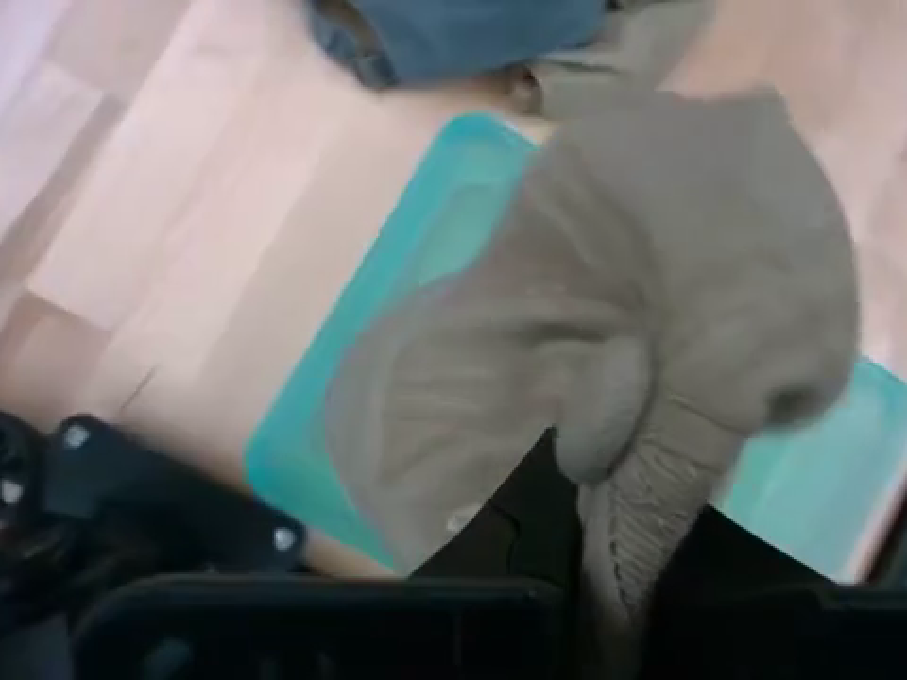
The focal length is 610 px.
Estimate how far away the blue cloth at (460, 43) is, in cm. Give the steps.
Real size ~ 13.5 cm
Edges: (318, 43), (584, 43)
Size in the image = 584 - 318 = 266 px
Depth = focal length * real size / size in the image = 610 * 13.5 / 266 = 31.0 cm
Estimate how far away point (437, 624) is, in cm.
3.5
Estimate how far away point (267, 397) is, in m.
0.31
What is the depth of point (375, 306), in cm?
31.5
